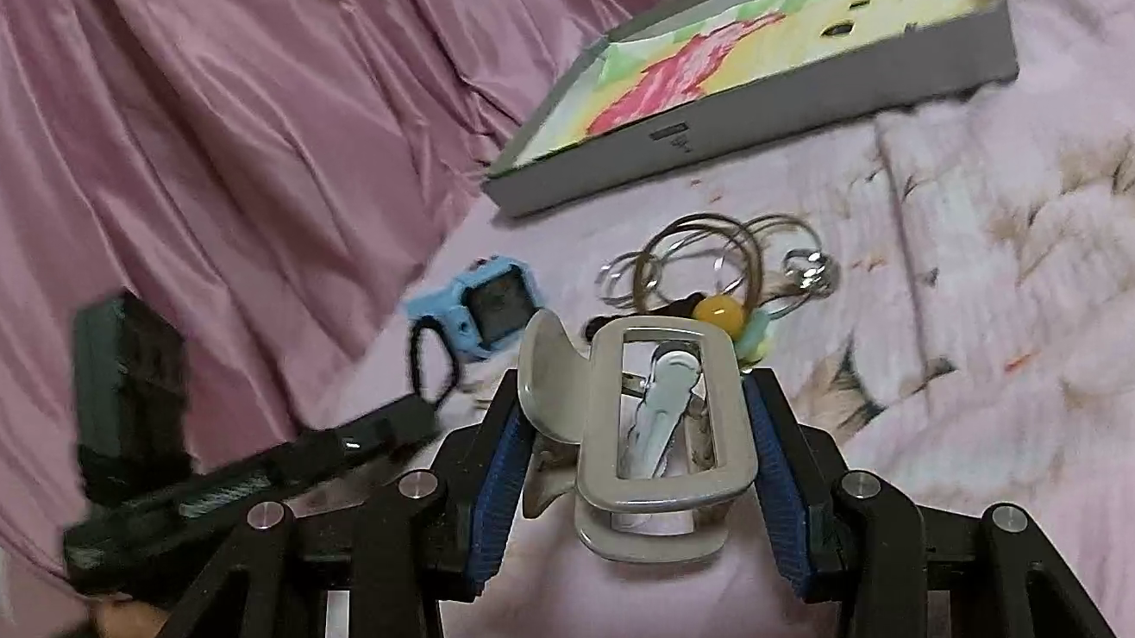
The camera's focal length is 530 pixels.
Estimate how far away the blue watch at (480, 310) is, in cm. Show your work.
Actual size ≈ 5.0 cm
Endpoints: (444, 331), (534, 281)
Size in the image = √((534 - 444)² + (331 - 281)²) = 103 px
Depth = focal length · actual size / size in the image = 530 · 5.0 / 103 = 25.7 cm
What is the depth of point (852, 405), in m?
0.126
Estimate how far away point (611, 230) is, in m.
0.269
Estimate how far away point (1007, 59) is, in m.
0.175
